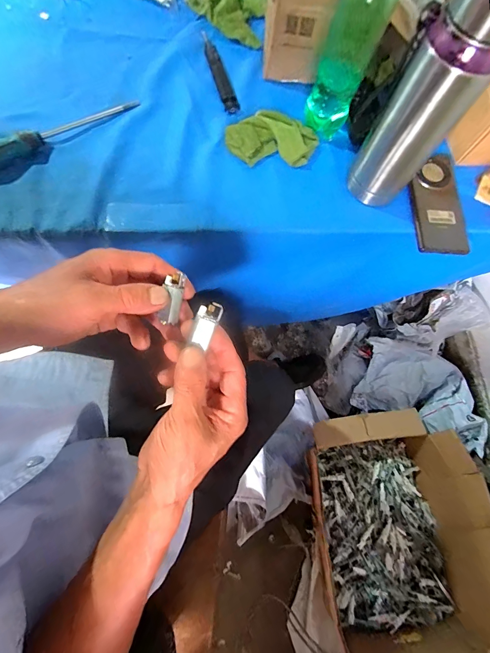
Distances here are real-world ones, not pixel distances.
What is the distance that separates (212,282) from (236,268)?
55 millimetres

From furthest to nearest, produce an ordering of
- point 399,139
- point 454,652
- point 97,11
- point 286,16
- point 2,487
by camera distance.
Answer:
point 454,652
point 97,11
point 286,16
point 399,139
point 2,487

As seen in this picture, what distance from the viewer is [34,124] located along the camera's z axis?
44.7 cm

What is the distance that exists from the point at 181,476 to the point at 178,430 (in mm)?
38

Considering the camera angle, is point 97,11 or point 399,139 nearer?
point 399,139

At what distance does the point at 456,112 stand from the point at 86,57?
0.518 meters

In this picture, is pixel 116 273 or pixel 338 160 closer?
pixel 116 273

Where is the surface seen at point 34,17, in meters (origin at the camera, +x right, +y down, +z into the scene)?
(-0.324, -0.477, 0.504)

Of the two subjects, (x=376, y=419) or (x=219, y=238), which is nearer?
(x=219, y=238)

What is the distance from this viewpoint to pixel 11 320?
9.78 inches

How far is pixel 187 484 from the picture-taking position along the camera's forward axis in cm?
26.1

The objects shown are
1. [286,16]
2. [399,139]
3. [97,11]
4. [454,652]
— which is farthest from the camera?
[454,652]

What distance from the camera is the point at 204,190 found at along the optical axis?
1.453ft

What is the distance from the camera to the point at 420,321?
0.803m

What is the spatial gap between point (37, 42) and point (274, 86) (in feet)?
1.201

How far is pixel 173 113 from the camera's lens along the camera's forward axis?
47.4 centimetres

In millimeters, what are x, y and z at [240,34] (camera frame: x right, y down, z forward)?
(-8, -461, 516)

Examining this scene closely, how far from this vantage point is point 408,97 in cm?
34.9

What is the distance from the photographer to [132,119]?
46.7 cm

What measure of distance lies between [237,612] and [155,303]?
995 millimetres

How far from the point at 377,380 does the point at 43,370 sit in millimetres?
786

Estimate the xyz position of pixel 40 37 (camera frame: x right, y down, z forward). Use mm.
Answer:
(-313, -441, 498)

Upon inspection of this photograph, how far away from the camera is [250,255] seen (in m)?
0.483
